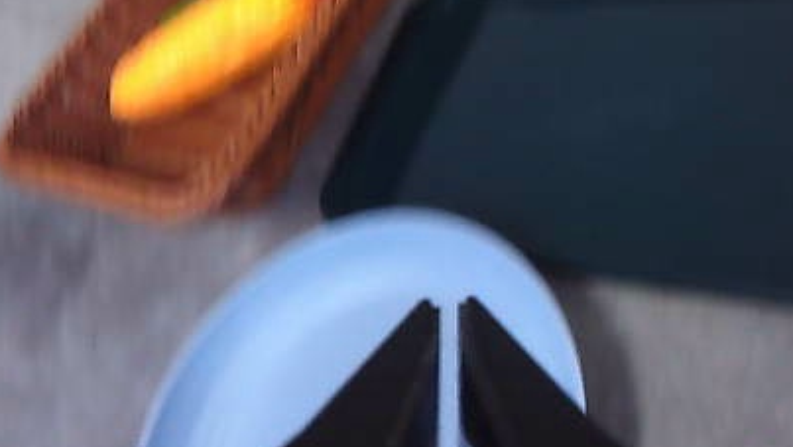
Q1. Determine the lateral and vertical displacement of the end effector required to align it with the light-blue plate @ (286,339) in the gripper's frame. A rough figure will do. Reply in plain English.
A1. Pointing the fingers straight at the light-blue plate calls for a shift of 72 millimetres to the left and 169 millimetres down.

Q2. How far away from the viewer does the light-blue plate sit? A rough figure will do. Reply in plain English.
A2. The distance from the camera to the light-blue plate is 402 millimetres.

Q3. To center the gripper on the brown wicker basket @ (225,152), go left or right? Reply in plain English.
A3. To grasp the brown wicker basket, the jaws have to slide left.

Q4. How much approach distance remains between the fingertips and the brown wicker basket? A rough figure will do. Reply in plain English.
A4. The approach-axis offset between the TCP and the brown wicker basket is 269 millimetres.

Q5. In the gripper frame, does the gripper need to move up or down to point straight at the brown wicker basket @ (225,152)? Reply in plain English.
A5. For pointing at the brown wicker basket @ (225,152), the required vertical shift in the tool frame is down.

